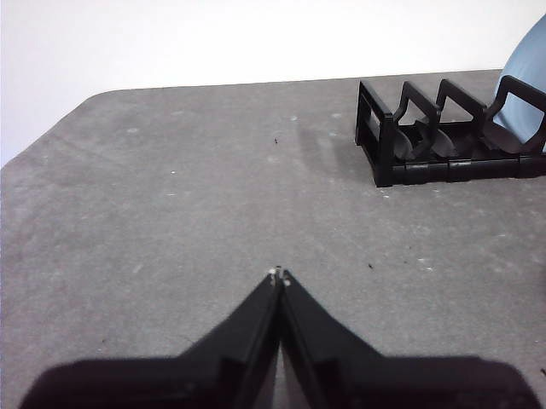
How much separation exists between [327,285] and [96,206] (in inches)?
9.92

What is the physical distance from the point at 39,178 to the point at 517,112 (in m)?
0.564

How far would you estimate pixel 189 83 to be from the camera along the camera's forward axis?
0.751 meters

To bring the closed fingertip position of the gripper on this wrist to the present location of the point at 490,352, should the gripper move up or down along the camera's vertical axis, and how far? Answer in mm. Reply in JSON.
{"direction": "down", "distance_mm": 63}

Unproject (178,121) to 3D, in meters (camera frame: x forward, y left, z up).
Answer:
(0.591, 0.153, 0.128)

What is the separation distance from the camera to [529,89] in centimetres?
41.3

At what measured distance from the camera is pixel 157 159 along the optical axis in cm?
48.1

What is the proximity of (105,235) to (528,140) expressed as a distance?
17.07 inches

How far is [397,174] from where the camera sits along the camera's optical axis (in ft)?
1.317

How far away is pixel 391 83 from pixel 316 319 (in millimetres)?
685

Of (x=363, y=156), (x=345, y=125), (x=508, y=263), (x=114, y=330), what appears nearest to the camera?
(x=114, y=330)

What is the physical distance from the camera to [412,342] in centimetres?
24.6

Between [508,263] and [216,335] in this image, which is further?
[508,263]

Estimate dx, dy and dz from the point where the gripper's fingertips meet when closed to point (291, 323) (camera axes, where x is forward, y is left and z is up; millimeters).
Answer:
(-37, -3, -2)

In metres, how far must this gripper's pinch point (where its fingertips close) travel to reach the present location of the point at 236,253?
0.197

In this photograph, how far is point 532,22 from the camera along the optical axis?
707 mm

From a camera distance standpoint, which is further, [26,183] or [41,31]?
[41,31]

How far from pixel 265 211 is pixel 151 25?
1.666 feet

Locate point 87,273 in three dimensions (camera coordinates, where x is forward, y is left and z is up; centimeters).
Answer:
(31.2, 15.4, -5.5)

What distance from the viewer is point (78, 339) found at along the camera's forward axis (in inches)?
10.23

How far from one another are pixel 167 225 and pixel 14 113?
2.012 ft

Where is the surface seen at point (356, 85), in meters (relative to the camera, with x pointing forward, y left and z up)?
(0.702, -0.139, 0.217)

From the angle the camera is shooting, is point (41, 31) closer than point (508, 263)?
No

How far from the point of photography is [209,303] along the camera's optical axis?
11.04 inches

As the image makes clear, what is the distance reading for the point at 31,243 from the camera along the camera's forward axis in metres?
0.349

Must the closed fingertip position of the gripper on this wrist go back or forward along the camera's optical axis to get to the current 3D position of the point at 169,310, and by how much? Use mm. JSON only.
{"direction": "forward", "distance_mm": 144}

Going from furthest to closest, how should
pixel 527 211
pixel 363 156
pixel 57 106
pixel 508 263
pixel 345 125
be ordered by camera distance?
1. pixel 57 106
2. pixel 345 125
3. pixel 363 156
4. pixel 527 211
5. pixel 508 263
